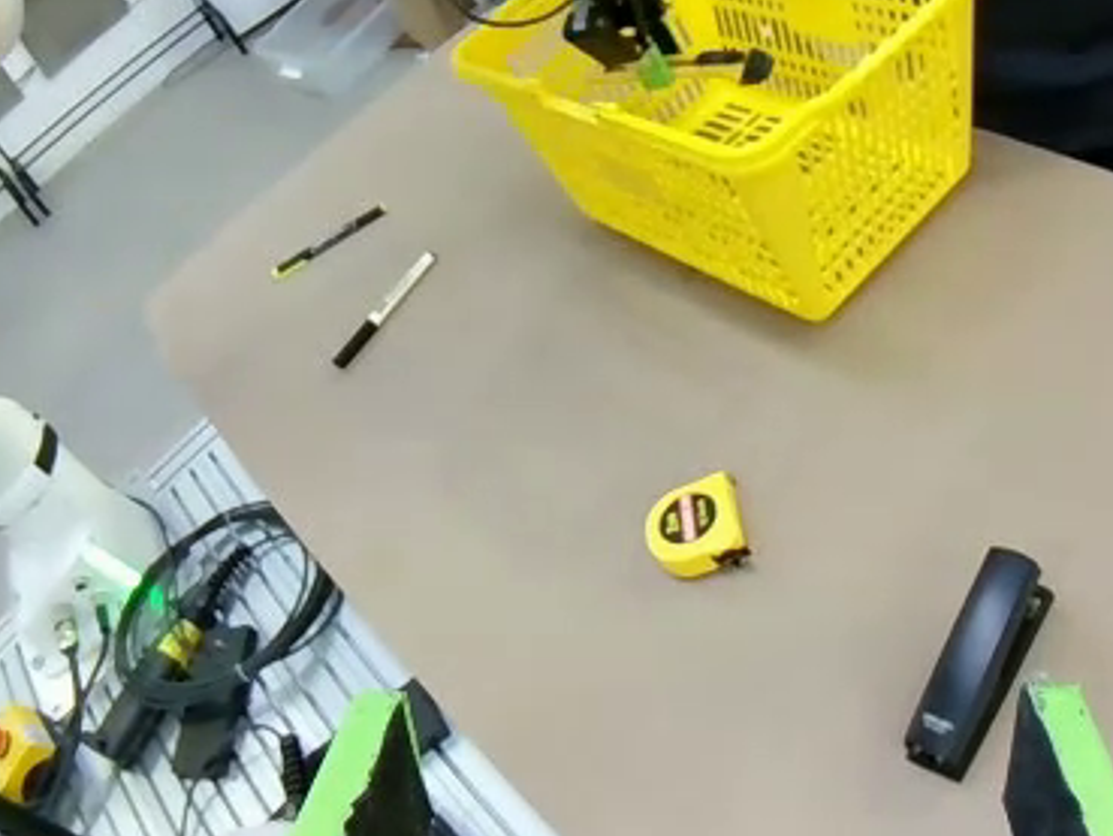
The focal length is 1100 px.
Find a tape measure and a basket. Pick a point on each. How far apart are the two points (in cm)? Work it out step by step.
Tape measure: at (695, 538), depth ≈ 65.8 cm
Basket: at (782, 185), depth ≈ 63.8 cm
Offset in the image plane ≈ 21.7 cm
Depth offset = 65.8 − 63.8 = 2.0 cm
Total distance = √(offset in the image plane² + depth offset²) = √(21.7² + 2.0²) = 21.8 cm
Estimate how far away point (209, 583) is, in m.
0.983
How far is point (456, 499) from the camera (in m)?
0.772
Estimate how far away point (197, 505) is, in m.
1.097
